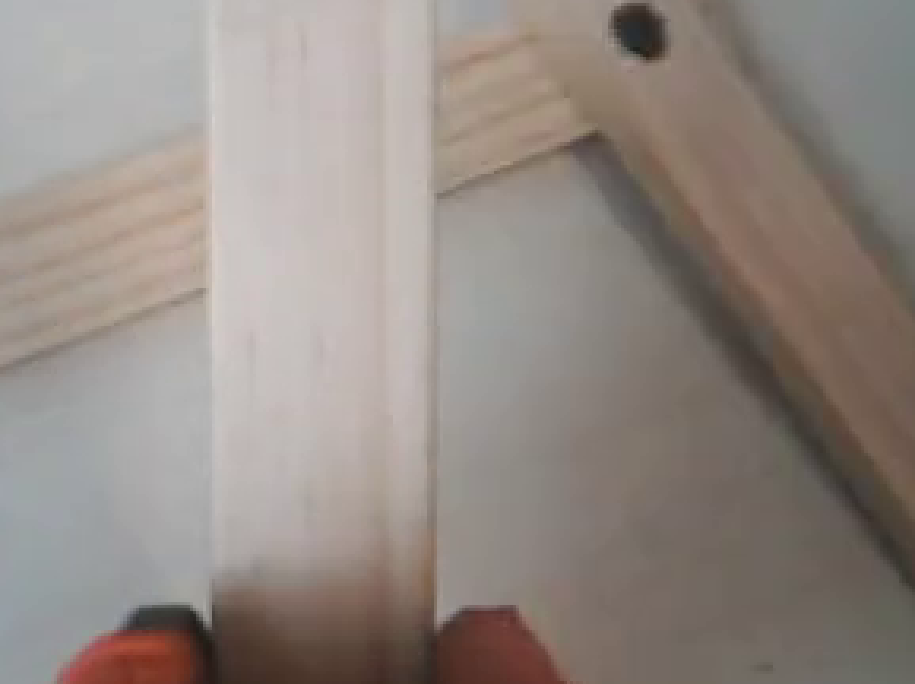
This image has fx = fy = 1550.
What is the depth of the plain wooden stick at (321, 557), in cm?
10.6
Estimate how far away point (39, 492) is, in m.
0.175
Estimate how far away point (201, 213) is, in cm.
18.2
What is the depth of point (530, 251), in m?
0.196
